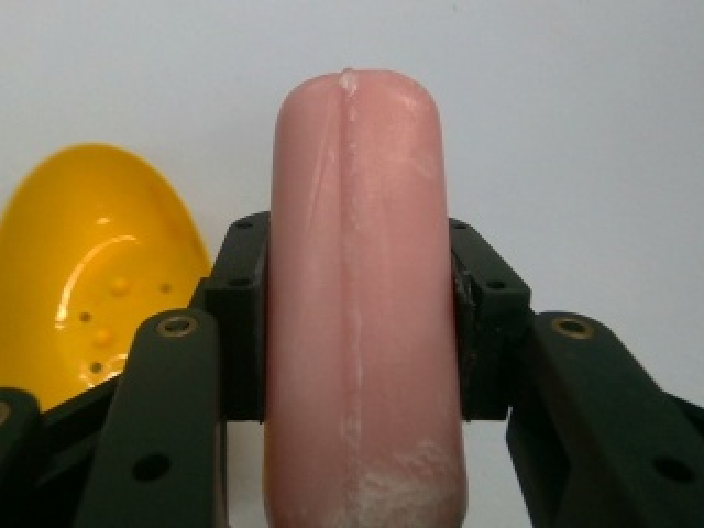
sensor-to-glossy yellow spoon-like bowl @ [86, 287] distance: 17.6 centimeters.
pixel [359, 304] depth: 7.9 centimeters.
estimated 3D distance, the glossy yellow spoon-like bowl @ [86, 287] to pixel [262, 306]: 12.6 centimeters.
